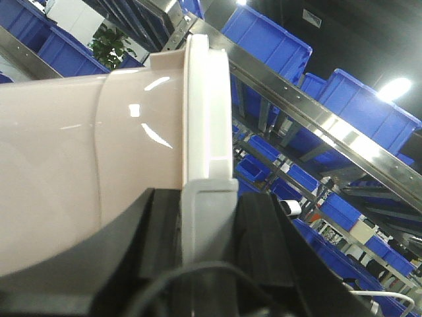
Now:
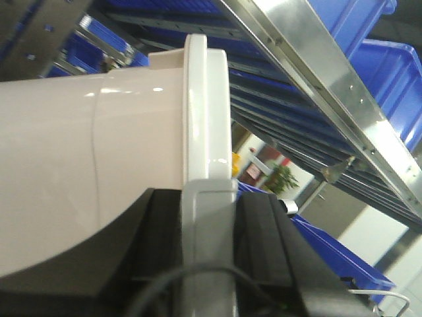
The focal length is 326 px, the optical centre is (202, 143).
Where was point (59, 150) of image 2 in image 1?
[61, 150]
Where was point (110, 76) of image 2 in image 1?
[111, 77]
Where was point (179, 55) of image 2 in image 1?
[179, 56]
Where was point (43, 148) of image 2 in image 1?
[45, 148]
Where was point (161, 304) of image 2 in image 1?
on the gripper
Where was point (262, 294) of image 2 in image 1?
on the gripper
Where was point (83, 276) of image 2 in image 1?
on the gripper
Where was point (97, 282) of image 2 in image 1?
on the gripper
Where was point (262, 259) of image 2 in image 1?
on the gripper
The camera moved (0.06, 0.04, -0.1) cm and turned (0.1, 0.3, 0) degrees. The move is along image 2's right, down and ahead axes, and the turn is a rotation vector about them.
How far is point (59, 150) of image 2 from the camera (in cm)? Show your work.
In image 1: (61, 150)
Lens distortion: small
Corrected for the turn = (61, 150) rotated by (-0.1, -0.3, 0) degrees = (59, 151)
Shift in y = 151 − 150 = 1 px, too small to triangulate
Depth by eye ≈ 13.6 cm
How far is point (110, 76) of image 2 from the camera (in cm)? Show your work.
In image 1: (111, 77)
Lens distortion: small
Corrected for the turn = (111, 77) rotated by (-0.1, -0.3, 0) degrees = (109, 77)
Shift in x = 109 − 110 = -1 px, too small to triangulate
Depth by eye ≈ 15.8 cm
